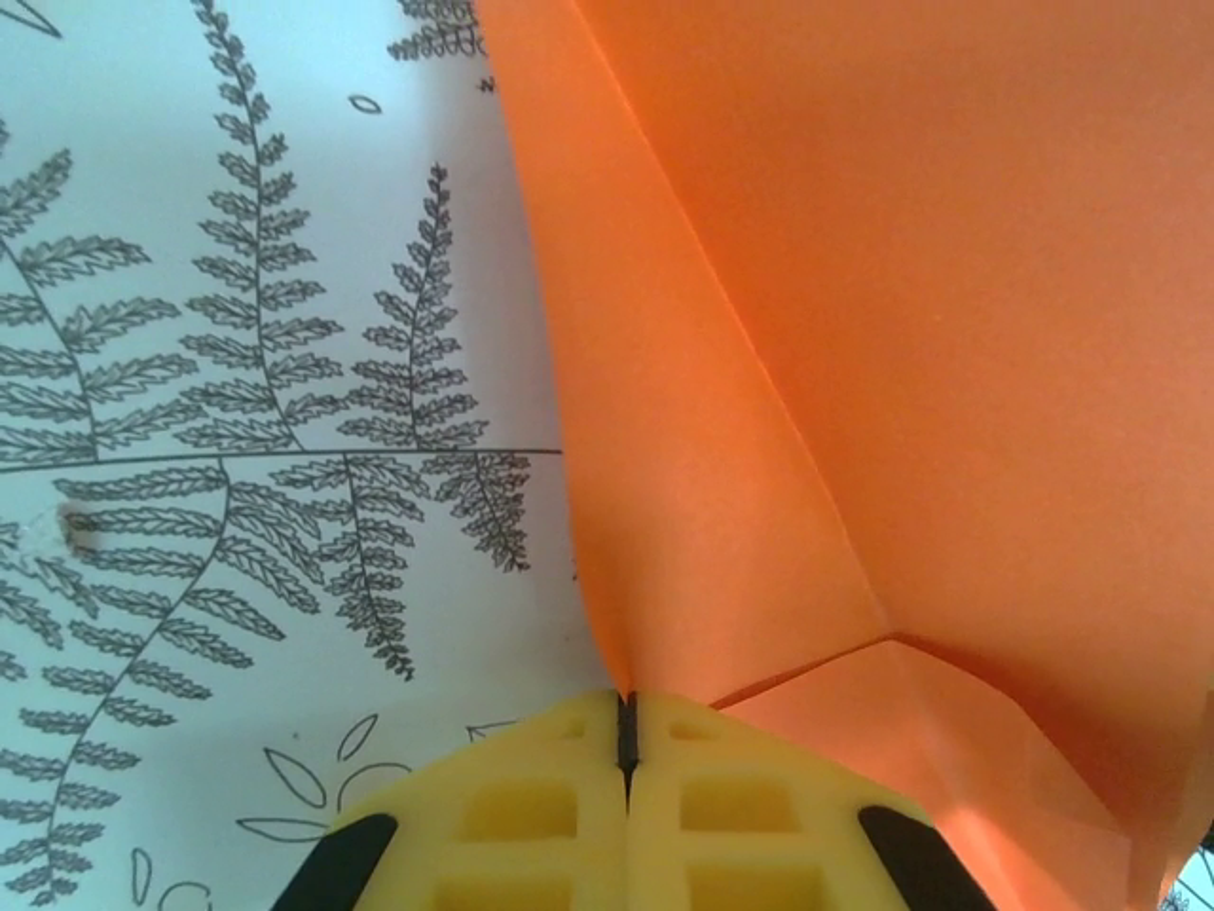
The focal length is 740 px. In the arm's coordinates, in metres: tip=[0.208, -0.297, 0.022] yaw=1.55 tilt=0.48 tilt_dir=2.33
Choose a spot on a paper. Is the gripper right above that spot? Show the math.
Paper: at (911, 342)
Spot straight below the gripper: (607, 701)
Gap right in the image ≈ 0.040 m
Gap up in the image ≈ 0.048 m
Image right, in the arm's axes = (cos(yaw), sin(yaw)) = (cos(1.55), sin(1.55)) = (0.021, 1.000)
Image up, in the arm's axes = (-sin(yaw), cos(yaw)) = (-1.000, 0.021)
Move = gap right × image right + gap up × image up = 0.040 × (0.021, 1.000) + 0.048 × (-1.000, 0.021) = (-0.047, 0.041) m
Goal = tip + move = (0.208, -0.297) + (-0.047, 0.041) = (0.161, -0.256) m
Distance to move = √((-0.047)² + 0.041²) = 0.062 m
Lined up (within 0.02 m)? 0.062 ≥ 0.02, so no
